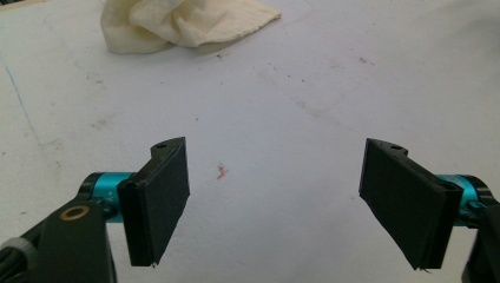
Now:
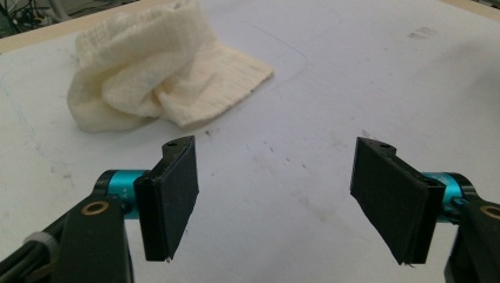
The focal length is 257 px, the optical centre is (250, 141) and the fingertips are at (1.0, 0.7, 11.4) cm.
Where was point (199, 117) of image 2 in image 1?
[212, 38]
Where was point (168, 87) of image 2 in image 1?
[185, 14]
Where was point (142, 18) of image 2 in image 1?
out of view
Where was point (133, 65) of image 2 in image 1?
out of view
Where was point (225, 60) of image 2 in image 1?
[237, 5]
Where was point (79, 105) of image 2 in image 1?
[110, 27]
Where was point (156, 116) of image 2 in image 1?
[175, 41]
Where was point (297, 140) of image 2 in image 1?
[299, 63]
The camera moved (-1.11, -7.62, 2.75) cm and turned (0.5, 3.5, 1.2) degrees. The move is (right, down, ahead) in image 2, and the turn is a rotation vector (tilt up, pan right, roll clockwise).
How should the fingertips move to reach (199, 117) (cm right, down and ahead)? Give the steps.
Same point in image 1: (212, 38)
Lens distortion: small
Corrected for the turn = (212, 38) rotated by (-0.5, -3.5, -1.2) degrees = (194, 40)
Shift in y = 40 - 117 = -77 px
Pixels from centre = 40 - 141 = -101 px
Depth = (focal length × move down - pixels from centre × move ahead) / shift = (257 × (-7.62) - (-101) × 2.75) / (-77) = (-1958.34 - (-277.75)) / (-77) = -1680.59 / (-77) = 21.8 cm
Right of the camera = (x - centre x) × depth / focal length = (199 - 250) × 21.8 / 257 = -4.3 cm
Down from the camera = (y - centre y) × depth / focal length = (117 - 141) × 21.8 / 257 = -2.0 cm
From the fingertips = (right, down, depth) - fingertips = (-4.3, -2.0, 21.8) - (1.0, 0.7, 11.4) = (-5.3, -2.7, 10.4) cm
If I closed now, would that point be between the fingertips? no
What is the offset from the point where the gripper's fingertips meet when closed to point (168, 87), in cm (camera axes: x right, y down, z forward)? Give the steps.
Same point in image 1: (185, 14)
Lens distortion: small
Corrected for the turn = (185, 14) rotated by (-0.5, -3.5, -1.2) degrees = (166, 16)
Shift in y = 16 - 87 = -71 px
Pixels from centre = 16 - 141 = -125 px
Depth = (focal length × move down - pixels from centre × move ahead) / shift = (257 × (-7.62) - (-125) × 2.75) / (-71) = (-1958.34 - (-343.75)) / (-71) = -1614.59 / (-71) = 22.7 cm
Right of the camera = (x - centre x) × depth / focal length = (168 - 250) × 22.7 / 257 = -7.2 cm
Down from the camera = (y - centre y) × depth / focal length = (87 - 141) × 22.7 / 257 = -4.8 cm
From the fingertips = (right, down, depth) - fingertips = (-7.2, -4.8, 22.7) - (1.0, 0.7, 11.4) = (-8.2, -5.5, 11.3) cm
If I closed now, would that point be between the fingertips? no
